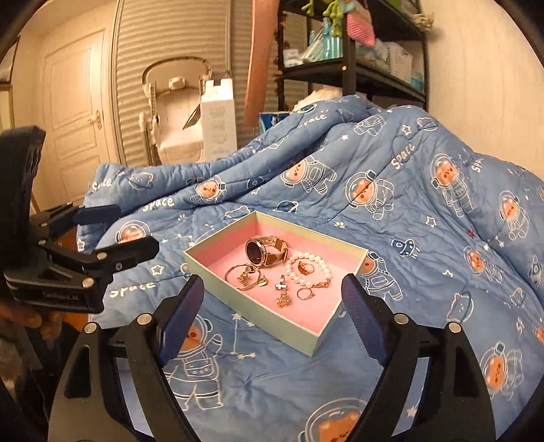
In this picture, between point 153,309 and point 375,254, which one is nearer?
point 153,309

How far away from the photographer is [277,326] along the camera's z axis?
0.186 metres

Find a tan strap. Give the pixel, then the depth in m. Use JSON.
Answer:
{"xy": [279, 258], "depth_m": 0.302}

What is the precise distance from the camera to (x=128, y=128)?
1.119 meters

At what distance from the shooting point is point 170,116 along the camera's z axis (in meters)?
1.187

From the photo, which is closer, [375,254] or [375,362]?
[375,362]

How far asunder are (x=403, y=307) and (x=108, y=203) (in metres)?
0.554

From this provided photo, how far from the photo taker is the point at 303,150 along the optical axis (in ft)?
1.515

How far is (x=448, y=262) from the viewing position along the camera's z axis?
0.884ft

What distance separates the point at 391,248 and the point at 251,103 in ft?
2.593

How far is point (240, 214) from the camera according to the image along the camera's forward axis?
42.5 centimetres

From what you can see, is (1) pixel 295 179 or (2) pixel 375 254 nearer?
(2) pixel 375 254

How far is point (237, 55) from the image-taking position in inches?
48.59

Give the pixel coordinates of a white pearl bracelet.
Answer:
[311,269]

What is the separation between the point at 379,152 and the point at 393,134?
53 mm

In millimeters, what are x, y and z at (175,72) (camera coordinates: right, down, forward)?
(-636, -971, 1025)

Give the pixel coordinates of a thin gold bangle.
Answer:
[240,281]

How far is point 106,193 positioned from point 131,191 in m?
0.063

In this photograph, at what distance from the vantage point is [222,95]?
0.588 metres

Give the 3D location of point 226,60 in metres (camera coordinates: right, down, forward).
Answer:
(-0.335, -1.186, 1.210)
